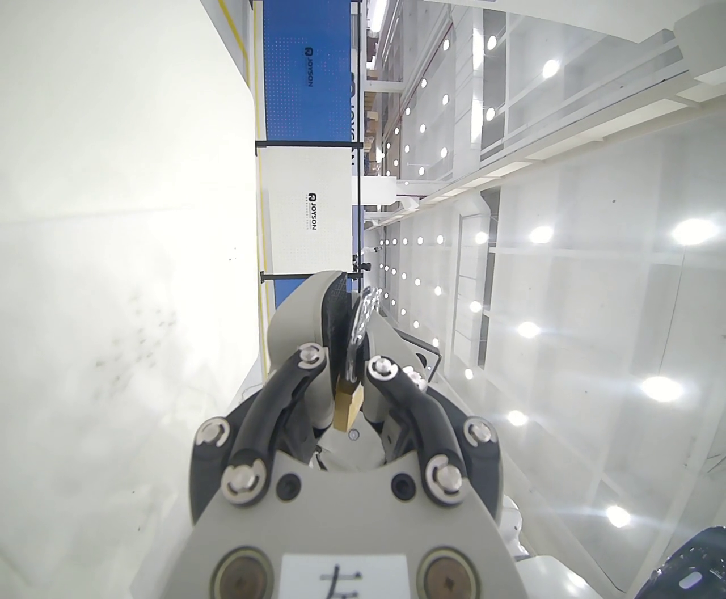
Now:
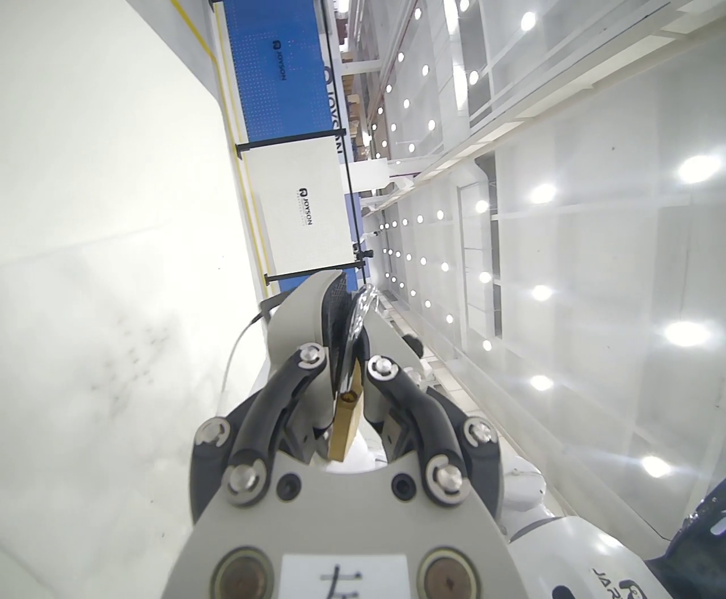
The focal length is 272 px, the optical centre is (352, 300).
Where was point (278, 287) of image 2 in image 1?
[272, 286]
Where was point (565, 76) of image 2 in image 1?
[577, 126]
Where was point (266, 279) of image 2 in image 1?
[262, 276]
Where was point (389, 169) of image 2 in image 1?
[397, 188]
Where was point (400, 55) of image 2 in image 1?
[423, 82]
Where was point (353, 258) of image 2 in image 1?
[350, 269]
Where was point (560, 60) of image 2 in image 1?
[575, 110]
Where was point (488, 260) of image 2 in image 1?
[480, 290]
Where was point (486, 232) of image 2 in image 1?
[482, 263]
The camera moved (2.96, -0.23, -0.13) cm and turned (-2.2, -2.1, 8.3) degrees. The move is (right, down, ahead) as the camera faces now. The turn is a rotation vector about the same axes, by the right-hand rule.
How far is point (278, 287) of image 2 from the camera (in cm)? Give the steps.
In image 1: (272, 286)
Lens distortion: small
Without the rotation = (272, 286) rotated by (2.2, 2.1, -8.3) degrees = (281, 287)
Disparity in x = 281 - 278 = 3 px, too small to triangulate
Depth by eye: about 317.0 cm
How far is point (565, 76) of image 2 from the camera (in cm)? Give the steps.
In image 1: (577, 126)
Lens distortion: too large to triangulate
Depth by eye: about 315.9 cm
